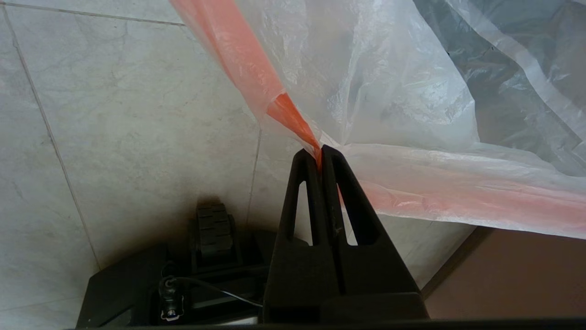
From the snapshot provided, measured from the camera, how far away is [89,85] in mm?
395

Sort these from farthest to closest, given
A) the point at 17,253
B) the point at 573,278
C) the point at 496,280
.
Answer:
the point at 496,280
the point at 573,278
the point at 17,253

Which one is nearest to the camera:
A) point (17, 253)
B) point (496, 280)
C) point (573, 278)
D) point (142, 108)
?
point (142, 108)

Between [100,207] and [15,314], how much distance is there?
0.376 m

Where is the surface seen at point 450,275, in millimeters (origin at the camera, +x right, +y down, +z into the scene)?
(642, 436, 1207)

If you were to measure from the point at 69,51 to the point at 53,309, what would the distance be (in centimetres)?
61.9

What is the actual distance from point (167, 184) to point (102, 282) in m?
0.210

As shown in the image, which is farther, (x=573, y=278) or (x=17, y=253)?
(x=573, y=278)

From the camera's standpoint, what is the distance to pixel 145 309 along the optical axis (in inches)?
16.02

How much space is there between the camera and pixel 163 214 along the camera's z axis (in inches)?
22.98

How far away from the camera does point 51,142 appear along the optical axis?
0.432 m

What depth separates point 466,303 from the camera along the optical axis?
3.723 ft

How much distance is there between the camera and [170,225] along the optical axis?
0.608 meters

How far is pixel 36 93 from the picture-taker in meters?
0.384

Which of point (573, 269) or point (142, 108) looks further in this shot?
point (573, 269)

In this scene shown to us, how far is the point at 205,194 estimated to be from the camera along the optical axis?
0.582 m

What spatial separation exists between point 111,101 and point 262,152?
25.0 centimetres

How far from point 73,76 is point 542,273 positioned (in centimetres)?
124.8

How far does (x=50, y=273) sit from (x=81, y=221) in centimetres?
16.8

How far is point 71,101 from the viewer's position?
40.2 centimetres

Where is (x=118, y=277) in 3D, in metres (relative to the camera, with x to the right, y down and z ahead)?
(-0.309, 0.192, 0.523)

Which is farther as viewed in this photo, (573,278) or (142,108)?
(573,278)

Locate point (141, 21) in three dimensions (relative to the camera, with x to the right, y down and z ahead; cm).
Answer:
(-18.7, -18.1, 36.4)
